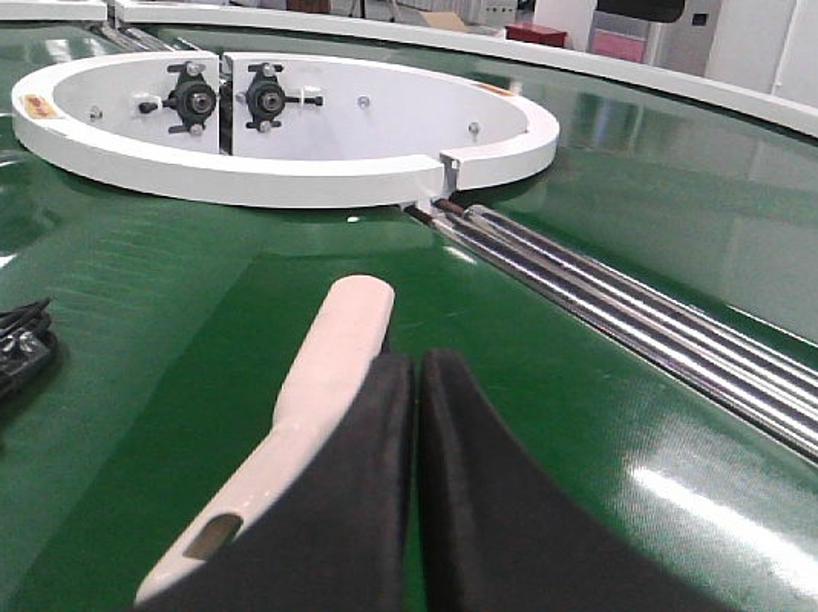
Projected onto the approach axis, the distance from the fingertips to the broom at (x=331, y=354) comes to 0.21 metres.
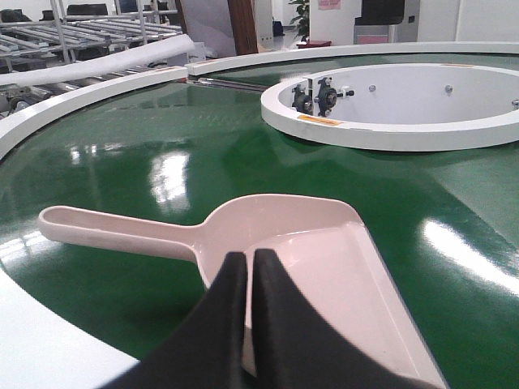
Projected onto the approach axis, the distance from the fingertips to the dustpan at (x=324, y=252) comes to 0.24 metres.
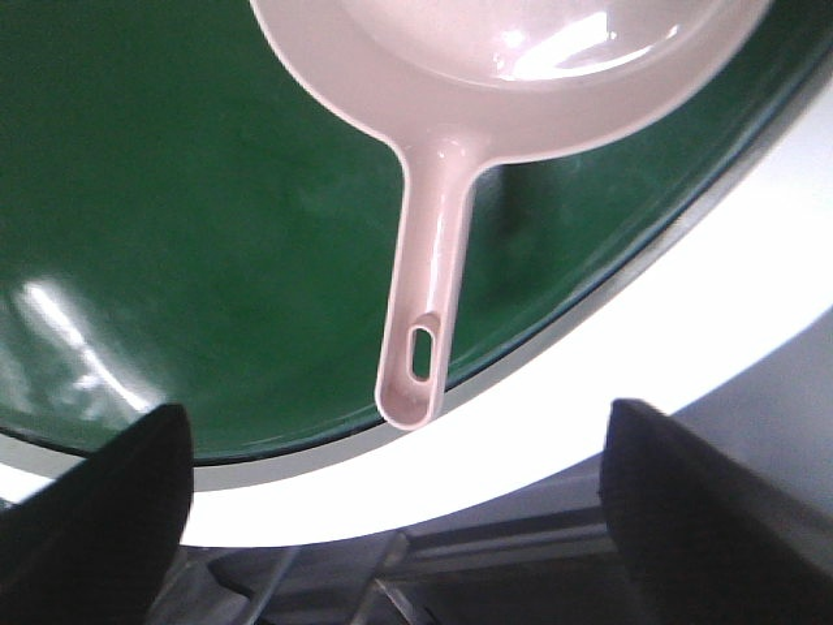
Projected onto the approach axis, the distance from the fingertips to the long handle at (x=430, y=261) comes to 0.16 metres.
